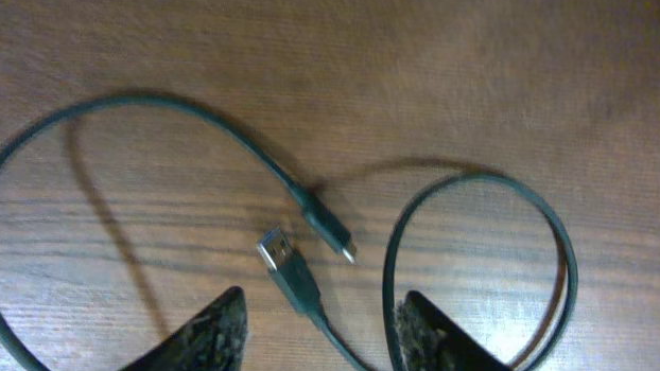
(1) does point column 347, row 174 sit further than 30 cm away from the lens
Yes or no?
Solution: No.
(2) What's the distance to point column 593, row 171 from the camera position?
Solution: Approx. 16.3 cm.
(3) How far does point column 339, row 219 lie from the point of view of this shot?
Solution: Approx. 15.6 cm.
